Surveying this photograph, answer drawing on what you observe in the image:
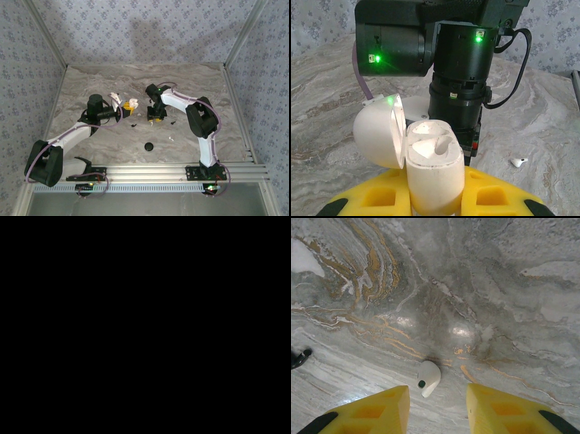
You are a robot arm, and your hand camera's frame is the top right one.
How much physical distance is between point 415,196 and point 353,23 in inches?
29.90

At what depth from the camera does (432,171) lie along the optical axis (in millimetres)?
61

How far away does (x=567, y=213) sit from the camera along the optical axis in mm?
288

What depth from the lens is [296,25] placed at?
508 millimetres

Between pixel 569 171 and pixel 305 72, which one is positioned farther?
pixel 305 72

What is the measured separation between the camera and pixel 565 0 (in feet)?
1.863

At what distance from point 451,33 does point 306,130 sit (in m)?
0.302

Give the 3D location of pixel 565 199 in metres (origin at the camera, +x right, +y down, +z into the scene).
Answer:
(0.194, 0.137, 0.303)

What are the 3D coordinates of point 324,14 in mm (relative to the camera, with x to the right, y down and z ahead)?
(-324, -276, 571)

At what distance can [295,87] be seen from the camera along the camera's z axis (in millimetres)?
414

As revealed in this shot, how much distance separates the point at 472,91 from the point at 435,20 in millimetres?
75

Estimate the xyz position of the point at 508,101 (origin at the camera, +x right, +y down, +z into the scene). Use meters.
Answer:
(0.171, -0.016, 0.477)

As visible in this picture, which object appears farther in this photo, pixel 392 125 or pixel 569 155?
pixel 569 155

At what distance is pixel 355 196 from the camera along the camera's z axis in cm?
6.4

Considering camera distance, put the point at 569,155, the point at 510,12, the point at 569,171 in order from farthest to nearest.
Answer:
the point at 569,155 > the point at 569,171 > the point at 510,12

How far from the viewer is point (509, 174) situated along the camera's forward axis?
324 mm

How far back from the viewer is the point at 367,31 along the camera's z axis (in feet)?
0.483

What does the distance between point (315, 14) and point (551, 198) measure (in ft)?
2.259

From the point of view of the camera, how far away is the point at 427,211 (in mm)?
67

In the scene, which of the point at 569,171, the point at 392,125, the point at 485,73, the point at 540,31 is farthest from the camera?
the point at 540,31

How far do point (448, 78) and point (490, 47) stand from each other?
0.047 m

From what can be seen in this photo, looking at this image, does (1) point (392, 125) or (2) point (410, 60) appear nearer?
(1) point (392, 125)

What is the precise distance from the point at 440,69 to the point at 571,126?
0.387m
